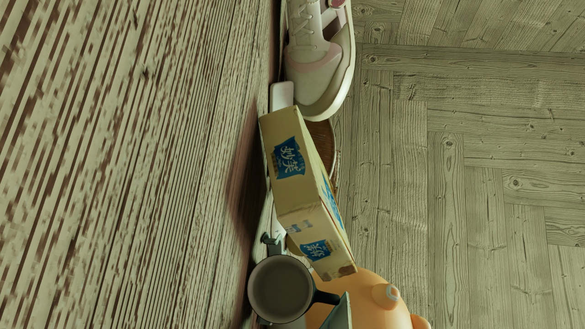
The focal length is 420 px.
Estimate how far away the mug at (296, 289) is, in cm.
57.0
